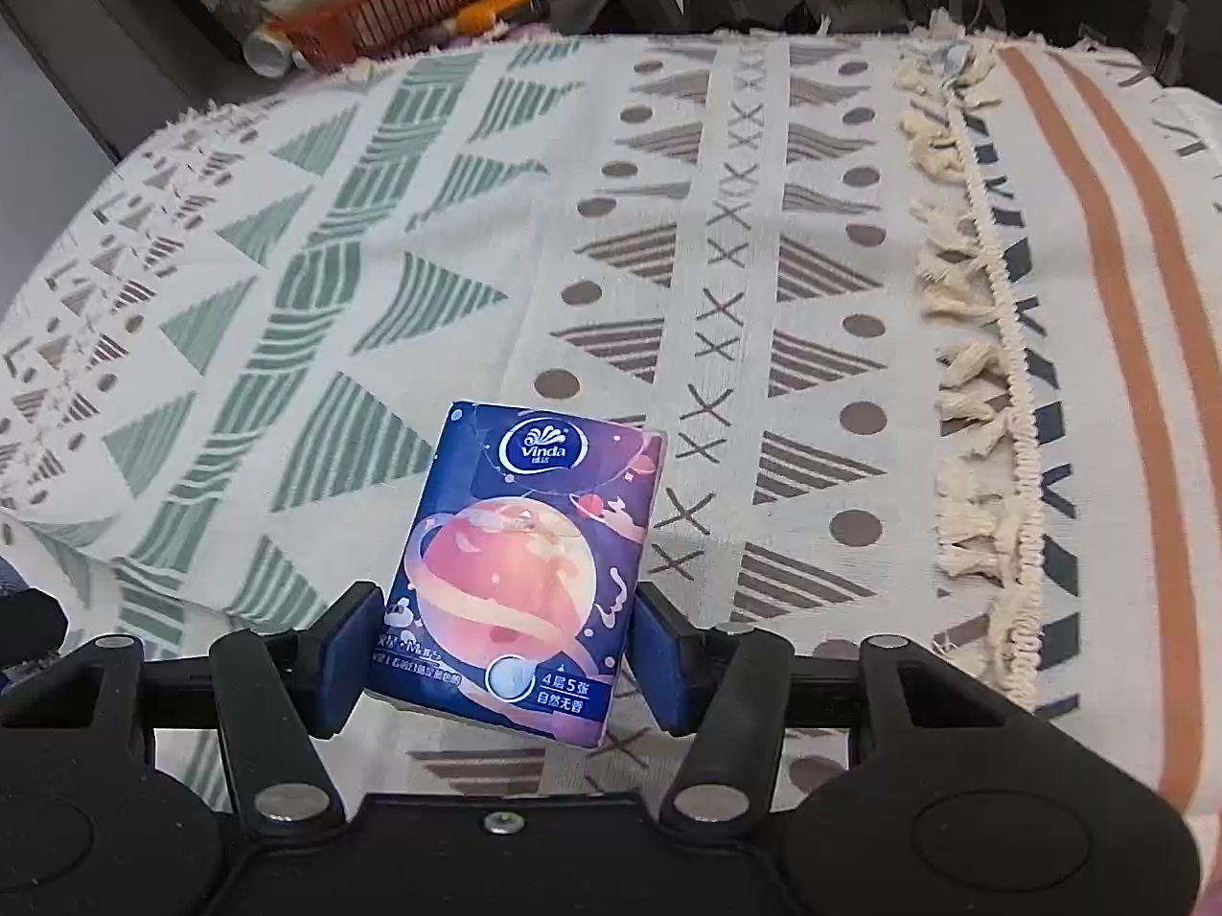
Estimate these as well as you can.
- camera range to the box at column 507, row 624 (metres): 0.121
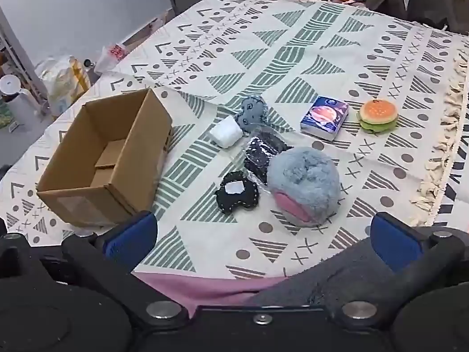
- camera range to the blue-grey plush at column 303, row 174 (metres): 0.375
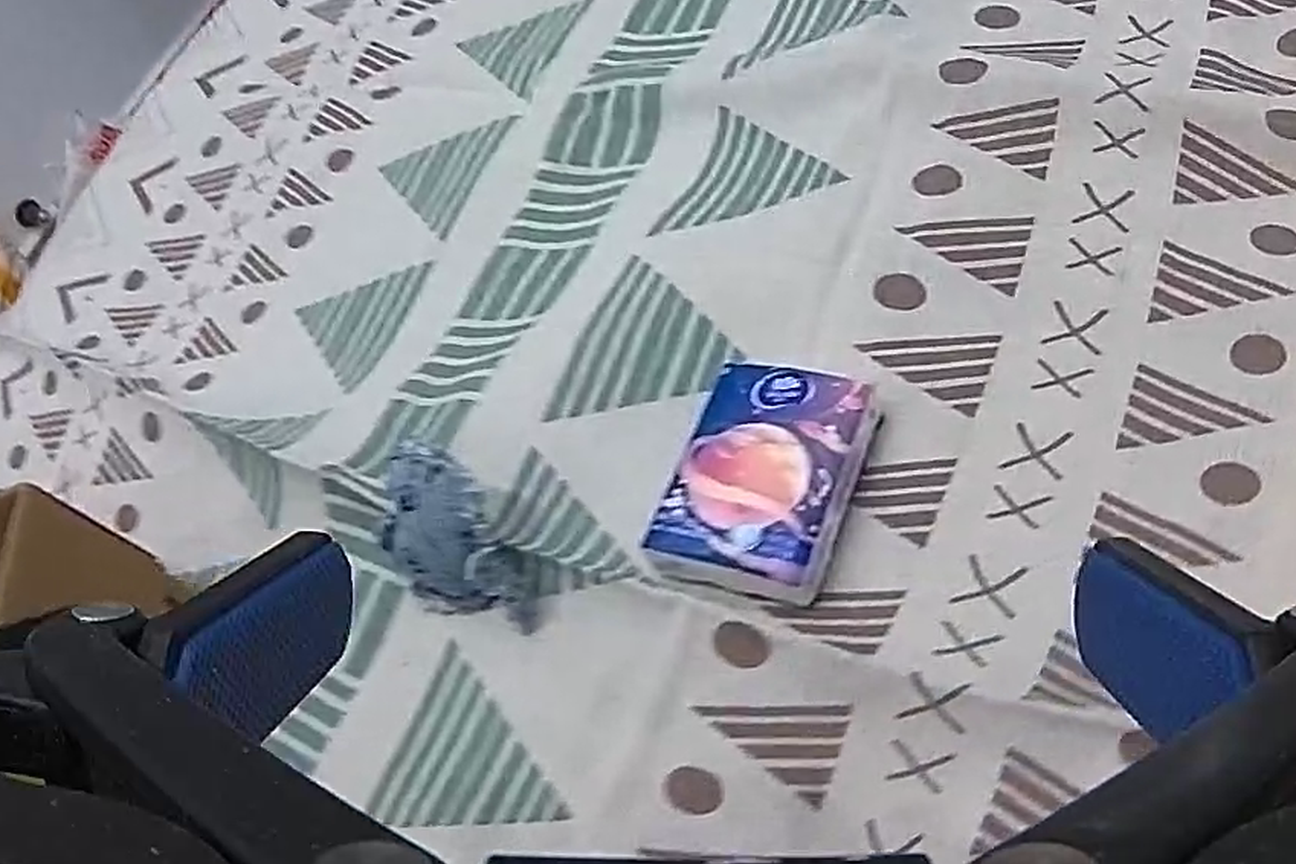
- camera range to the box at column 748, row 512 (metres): 0.318
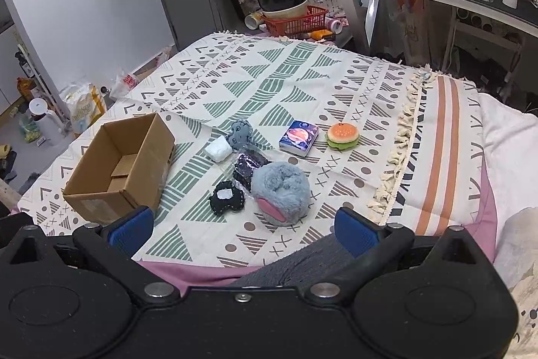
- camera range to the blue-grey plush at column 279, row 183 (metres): 0.394
